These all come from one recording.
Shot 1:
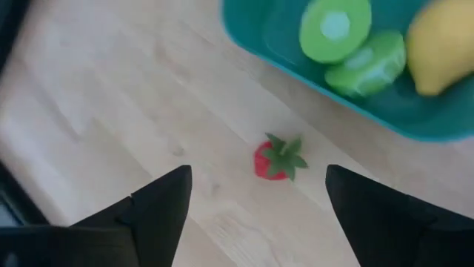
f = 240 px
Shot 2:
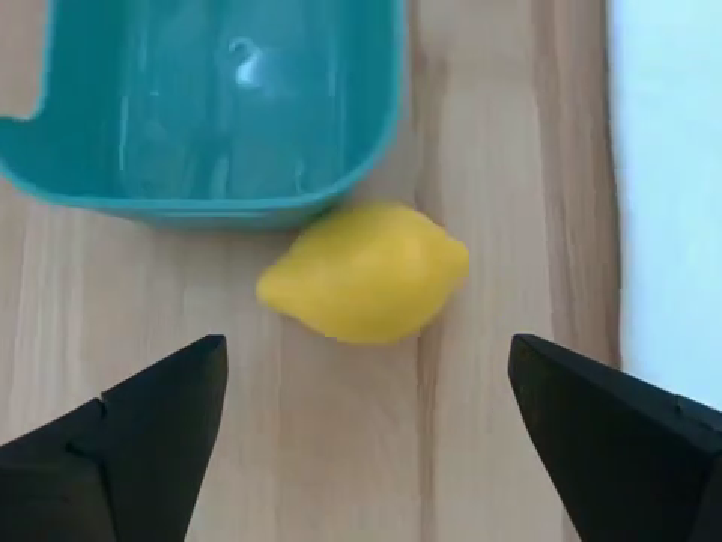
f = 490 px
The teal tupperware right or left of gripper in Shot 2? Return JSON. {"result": "left"}
